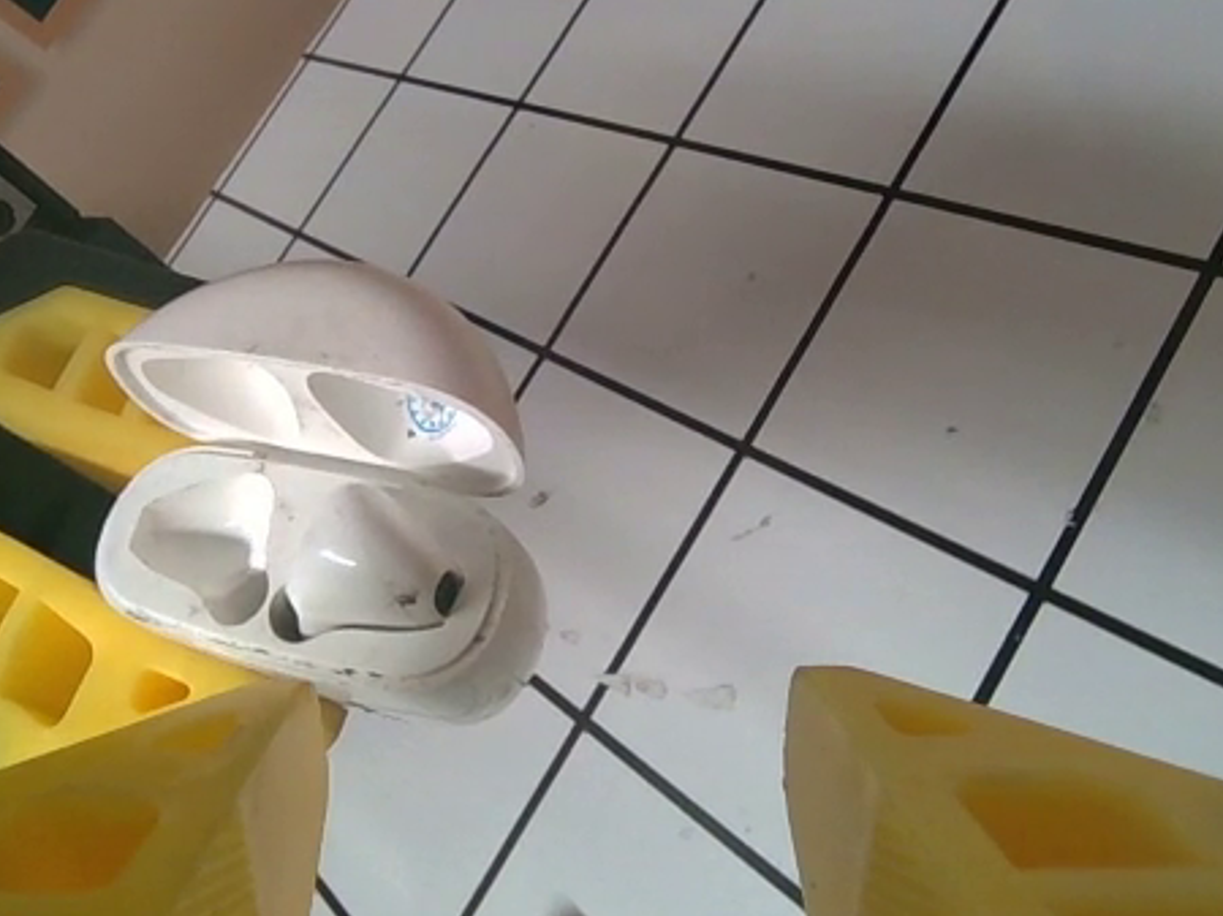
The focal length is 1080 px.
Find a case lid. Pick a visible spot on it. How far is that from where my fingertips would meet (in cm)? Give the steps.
Where the fingertips would meet: at (550, 731), depth ≈ 9.3 cm
Case lid: at (338, 362), depth ≈ 10.1 cm
Ahead = object depth − fingertip depth = 10.1 − 9.3 = 0.8 cm
Right of the fingertips ≈ -2.0 cm
Down from the fingertips ≈ -3.2 cm
Total distance = √(ahead² + right² + down²) = √(0.8² + (-2.0)² + (-3.2)²) = 3.9 cm
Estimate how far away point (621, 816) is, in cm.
31.5
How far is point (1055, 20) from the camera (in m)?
0.354
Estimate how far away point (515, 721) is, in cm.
35.1
